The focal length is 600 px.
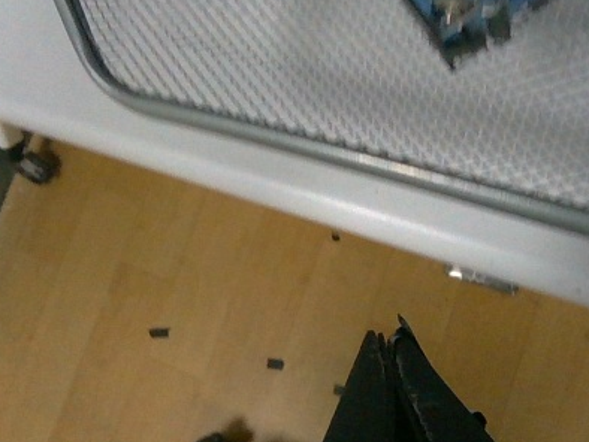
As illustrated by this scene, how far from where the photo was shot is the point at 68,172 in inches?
46.22

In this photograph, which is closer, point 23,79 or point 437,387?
point 437,387

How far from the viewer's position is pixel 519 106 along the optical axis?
0.226 meters

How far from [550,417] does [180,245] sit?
2.220ft

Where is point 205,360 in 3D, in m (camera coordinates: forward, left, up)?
(1.048, 0.155, -0.243)

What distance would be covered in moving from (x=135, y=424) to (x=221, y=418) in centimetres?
16.5

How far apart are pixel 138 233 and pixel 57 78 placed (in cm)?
85.0

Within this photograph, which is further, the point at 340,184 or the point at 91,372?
the point at 91,372

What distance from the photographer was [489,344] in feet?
3.036

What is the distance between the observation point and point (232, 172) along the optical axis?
260mm

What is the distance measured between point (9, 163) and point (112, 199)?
8.45 inches

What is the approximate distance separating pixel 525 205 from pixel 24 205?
121.0cm

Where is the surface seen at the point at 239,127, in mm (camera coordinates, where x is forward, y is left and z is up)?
(160, 15, 25)

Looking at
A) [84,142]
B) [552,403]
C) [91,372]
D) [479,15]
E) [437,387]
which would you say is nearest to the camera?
[437,387]

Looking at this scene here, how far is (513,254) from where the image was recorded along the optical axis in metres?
0.221

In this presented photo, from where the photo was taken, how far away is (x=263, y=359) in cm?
102.1

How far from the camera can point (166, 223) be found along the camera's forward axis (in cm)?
110.5

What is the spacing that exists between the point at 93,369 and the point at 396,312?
564 mm

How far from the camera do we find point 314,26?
259 mm

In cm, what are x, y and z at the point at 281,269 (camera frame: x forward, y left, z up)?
(103.6, 2.2, -8.4)

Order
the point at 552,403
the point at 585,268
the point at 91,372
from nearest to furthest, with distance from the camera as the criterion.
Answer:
the point at 585,268 → the point at 552,403 → the point at 91,372

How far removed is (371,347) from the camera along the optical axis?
9.3 cm
